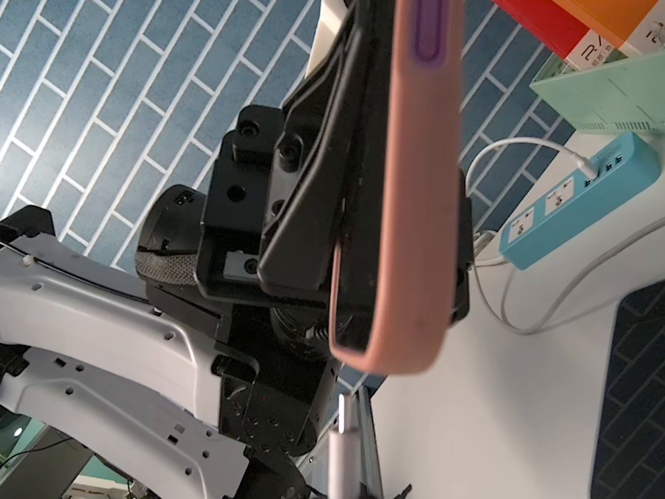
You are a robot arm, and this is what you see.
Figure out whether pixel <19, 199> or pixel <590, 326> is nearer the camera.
pixel <590, 326>
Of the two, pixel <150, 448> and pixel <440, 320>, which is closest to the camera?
pixel <440, 320>
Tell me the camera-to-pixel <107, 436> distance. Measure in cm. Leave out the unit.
36.8
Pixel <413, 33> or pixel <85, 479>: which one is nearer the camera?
pixel <413, 33>
